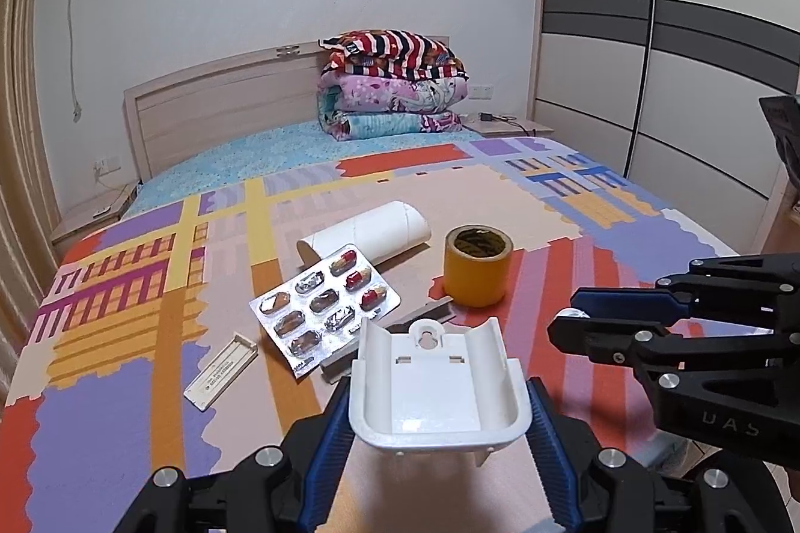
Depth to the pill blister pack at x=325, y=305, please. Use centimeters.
Roughly 23.6 cm.
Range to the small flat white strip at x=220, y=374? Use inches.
Roughly 8.0 in.
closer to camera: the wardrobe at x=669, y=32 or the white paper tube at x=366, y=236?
The white paper tube.
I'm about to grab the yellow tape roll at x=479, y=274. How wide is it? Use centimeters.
Roughly 4.5 cm.
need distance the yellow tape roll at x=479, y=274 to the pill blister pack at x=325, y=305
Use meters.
Roughly 0.105 m.
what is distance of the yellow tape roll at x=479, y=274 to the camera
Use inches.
Roughly 9.6 in.
